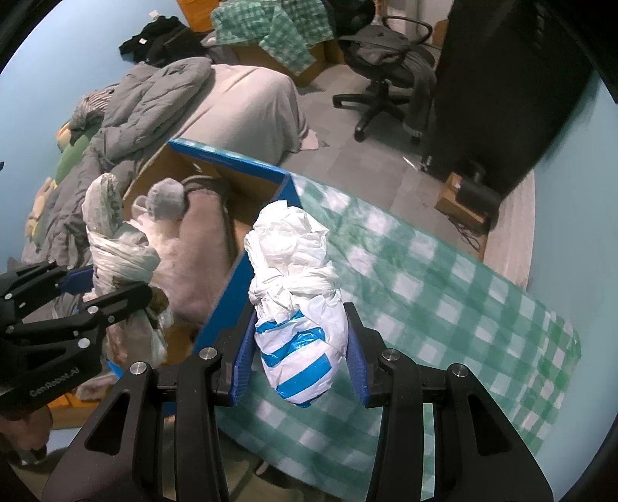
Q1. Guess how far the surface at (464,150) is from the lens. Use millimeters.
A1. 780 mm

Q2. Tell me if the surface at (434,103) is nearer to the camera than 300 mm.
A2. no

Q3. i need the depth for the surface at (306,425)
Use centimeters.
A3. 24.4 cm

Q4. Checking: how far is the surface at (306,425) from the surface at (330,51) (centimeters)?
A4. 218.5 cm

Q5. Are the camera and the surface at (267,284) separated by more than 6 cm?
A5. yes

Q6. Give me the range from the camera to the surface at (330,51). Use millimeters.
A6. 1415 mm

